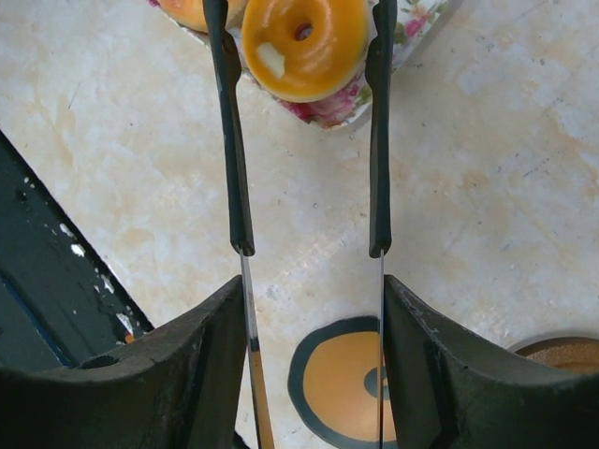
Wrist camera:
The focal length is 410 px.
(1) Relative to my fingertips, how far to the side is the tray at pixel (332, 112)?
Solution: right 0.8 cm
(2) Relative to my fingertips, how far to the side is the doughnut at pixel (304, 35)?
Solution: left 0.7 cm
(3) remaining gripper advance to the tray?
Solution: roughly 12.2 cm
(4) Along the gripper's pointing direction, how far is the fingertip plane from the doughnut at pixel (304, 35)?
Solution: roughly 13.5 cm
